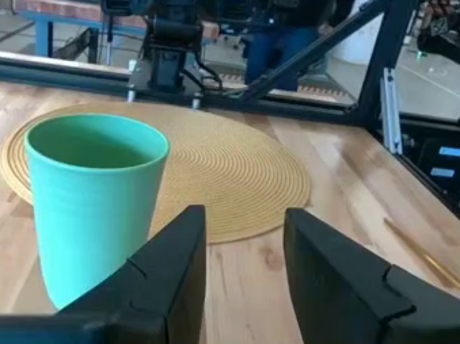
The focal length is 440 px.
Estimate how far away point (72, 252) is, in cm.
27.6
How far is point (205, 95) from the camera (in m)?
0.823
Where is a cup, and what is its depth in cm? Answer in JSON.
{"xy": [97, 155], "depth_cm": 32.8}
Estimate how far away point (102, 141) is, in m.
0.326
